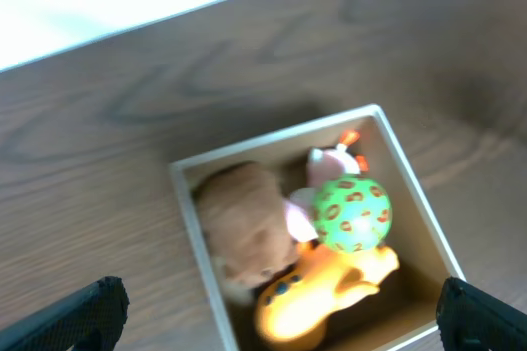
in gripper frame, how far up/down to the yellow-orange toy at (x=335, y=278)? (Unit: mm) down by 127 millimetres
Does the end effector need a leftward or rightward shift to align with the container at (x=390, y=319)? right
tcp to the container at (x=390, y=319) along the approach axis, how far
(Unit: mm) 145 millimetres
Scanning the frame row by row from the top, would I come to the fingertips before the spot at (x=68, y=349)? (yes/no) yes
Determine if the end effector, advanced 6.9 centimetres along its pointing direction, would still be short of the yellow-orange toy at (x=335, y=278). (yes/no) yes
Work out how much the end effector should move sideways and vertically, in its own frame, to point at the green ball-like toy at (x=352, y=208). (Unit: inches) right by 2.5 inches, down by 2.5 inches
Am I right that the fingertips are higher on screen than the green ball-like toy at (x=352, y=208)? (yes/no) no
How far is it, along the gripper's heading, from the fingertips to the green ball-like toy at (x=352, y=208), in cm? 15.6 centimetres
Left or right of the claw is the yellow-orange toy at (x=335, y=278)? right
